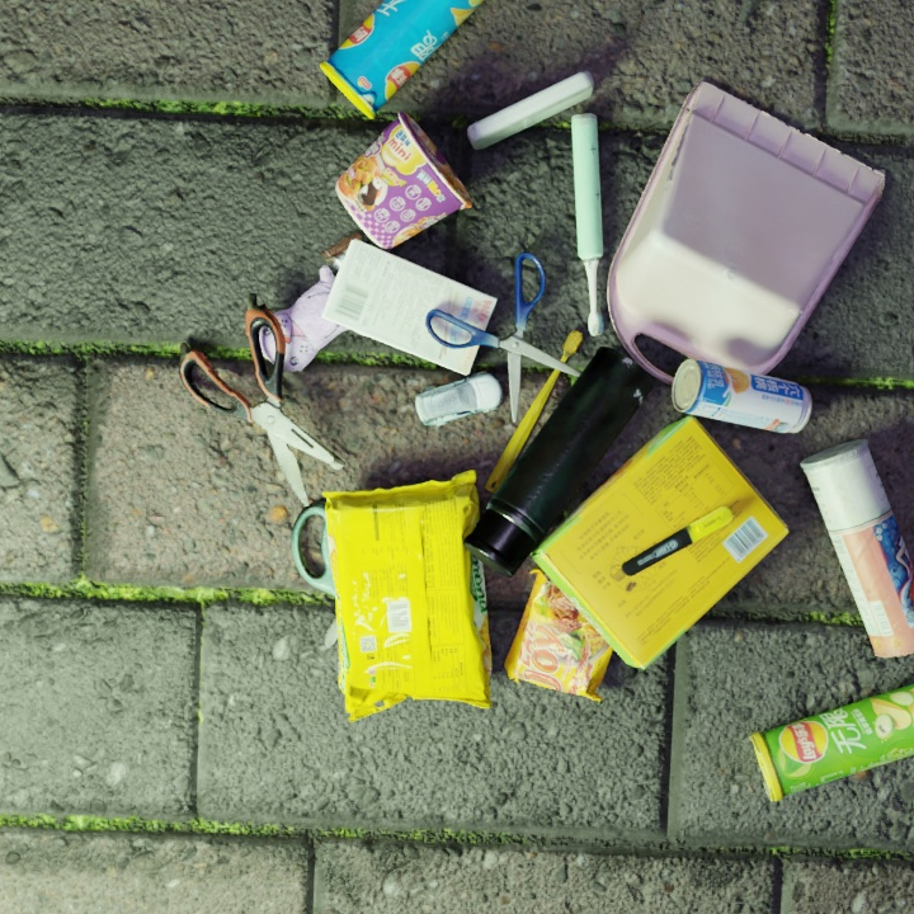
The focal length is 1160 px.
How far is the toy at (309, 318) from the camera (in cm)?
118.4
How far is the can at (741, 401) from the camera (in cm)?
116.3
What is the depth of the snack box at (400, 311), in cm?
117.1
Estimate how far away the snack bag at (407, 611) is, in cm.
117.2
